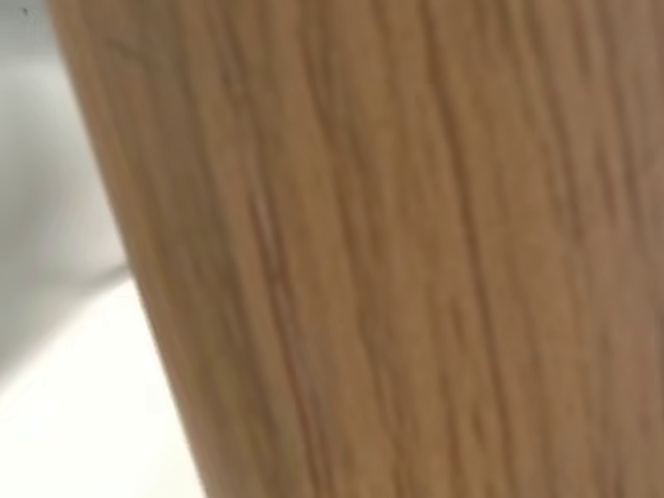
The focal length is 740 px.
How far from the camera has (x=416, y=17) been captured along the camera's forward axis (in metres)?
0.048

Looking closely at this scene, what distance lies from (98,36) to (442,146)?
2.4 cm

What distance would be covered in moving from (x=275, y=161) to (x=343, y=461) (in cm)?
2.2

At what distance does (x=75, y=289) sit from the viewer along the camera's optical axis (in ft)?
0.896

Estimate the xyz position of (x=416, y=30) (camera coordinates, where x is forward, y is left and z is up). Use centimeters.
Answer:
(4.8, -0.5, 1.4)

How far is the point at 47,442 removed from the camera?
24.3cm

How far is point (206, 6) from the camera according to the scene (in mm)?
50

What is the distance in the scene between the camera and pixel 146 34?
51 mm

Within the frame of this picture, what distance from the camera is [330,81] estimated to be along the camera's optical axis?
5.0 centimetres

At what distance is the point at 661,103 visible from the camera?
1.86 inches

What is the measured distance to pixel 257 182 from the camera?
52 millimetres

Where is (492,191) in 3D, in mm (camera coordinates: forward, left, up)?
(50, -11, 4)

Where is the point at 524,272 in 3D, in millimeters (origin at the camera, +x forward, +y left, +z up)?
(50, -13, -2)

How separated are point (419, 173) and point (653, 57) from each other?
0.017m

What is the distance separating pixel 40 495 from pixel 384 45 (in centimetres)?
22.6

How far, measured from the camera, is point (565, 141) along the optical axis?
48 mm

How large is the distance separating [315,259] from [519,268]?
14mm
